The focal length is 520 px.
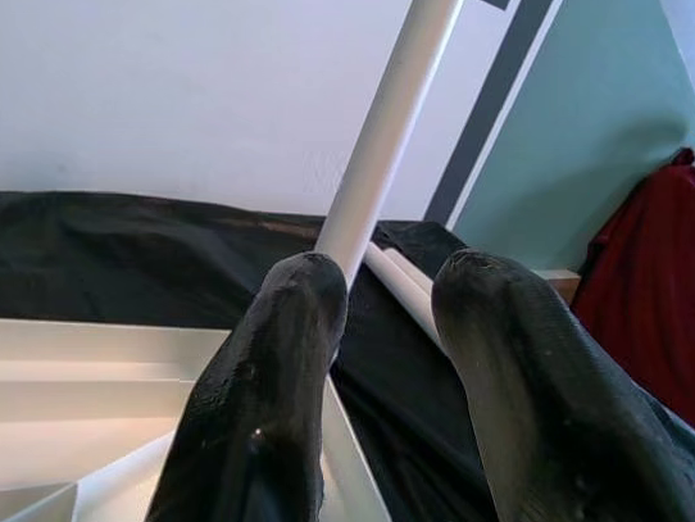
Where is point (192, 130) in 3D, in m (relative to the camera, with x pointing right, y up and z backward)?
(-0.168, 0.143, -0.564)

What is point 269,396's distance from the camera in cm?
6.3

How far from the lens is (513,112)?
35.69 inches

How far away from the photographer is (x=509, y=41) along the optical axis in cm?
79.9

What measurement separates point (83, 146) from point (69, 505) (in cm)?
36.3

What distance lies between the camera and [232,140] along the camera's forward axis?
0.596 metres

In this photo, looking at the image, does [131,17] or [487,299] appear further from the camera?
[131,17]

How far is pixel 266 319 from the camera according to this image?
7.5 cm

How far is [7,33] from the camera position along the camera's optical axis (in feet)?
1.430

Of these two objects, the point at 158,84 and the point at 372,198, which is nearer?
the point at 372,198

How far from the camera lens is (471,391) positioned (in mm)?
85

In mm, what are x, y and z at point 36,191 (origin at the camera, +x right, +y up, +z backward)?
(-304, 68, -506)

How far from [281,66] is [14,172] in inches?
11.52

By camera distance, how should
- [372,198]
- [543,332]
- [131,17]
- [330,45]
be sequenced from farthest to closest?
[330,45], [131,17], [372,198], [543,332]

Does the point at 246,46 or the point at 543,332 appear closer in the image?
the point at 543,332

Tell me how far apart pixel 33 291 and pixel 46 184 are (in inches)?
4.84

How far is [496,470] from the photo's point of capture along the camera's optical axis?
74mm

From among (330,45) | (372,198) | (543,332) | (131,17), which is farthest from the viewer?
(330,45)

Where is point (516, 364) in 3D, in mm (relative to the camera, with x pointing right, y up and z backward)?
(22, -14, -68)

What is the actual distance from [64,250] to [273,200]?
0.830ft

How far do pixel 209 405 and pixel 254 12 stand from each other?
55.7cm

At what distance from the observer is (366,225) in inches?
13.19
